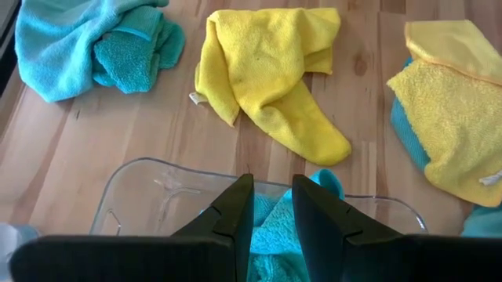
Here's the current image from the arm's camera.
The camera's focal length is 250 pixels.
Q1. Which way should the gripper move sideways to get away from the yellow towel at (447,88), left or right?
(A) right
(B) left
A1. (B)

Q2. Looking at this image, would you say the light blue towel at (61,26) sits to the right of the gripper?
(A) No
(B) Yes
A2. (A)

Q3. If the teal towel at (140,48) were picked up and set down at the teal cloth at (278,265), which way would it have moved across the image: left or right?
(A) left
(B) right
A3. (B)

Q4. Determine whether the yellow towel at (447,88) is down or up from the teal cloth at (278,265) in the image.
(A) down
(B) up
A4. (B)

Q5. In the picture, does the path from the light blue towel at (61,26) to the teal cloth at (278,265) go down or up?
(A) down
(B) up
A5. (A)

